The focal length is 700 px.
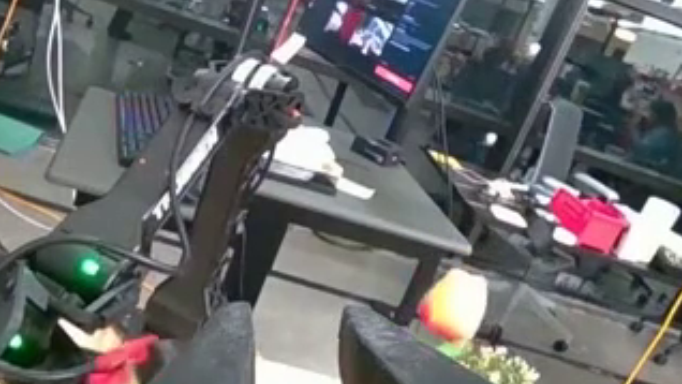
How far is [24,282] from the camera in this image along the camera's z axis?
40.5 cm

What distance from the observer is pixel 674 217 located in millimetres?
2612

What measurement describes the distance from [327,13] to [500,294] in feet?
7.812

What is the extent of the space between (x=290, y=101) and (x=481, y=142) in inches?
131.20

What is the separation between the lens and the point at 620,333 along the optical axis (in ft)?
13.098

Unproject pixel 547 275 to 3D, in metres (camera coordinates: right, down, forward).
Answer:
(1.048, 0.434, 3.757)

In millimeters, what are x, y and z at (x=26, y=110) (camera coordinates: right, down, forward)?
(-1666, -436, 3501)

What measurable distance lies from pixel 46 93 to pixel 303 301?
5.820 feet

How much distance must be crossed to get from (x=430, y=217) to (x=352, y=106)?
1965mm

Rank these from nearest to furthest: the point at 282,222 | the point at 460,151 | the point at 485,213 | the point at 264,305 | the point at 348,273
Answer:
1. the point at 282,222
2. the point at 485,213
3. the point at 264,305
4. the point at 348,273
5. the point at 460,151

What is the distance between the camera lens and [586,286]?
12.680 feet

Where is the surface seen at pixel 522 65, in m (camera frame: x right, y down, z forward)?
(0.921, -0.655, 3.794)

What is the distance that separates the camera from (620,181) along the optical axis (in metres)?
4.033

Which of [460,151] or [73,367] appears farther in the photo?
[460,151]

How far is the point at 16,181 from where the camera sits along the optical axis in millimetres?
3042

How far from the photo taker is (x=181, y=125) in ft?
1.826

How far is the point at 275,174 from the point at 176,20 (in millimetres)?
2502

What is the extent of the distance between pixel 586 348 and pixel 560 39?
155.0 centimetres

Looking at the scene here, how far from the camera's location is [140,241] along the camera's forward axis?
49.0 cm

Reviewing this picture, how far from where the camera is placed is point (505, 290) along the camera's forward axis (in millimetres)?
3615

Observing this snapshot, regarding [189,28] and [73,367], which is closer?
[73,367]

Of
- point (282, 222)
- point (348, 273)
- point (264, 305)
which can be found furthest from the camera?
point (348, 273)
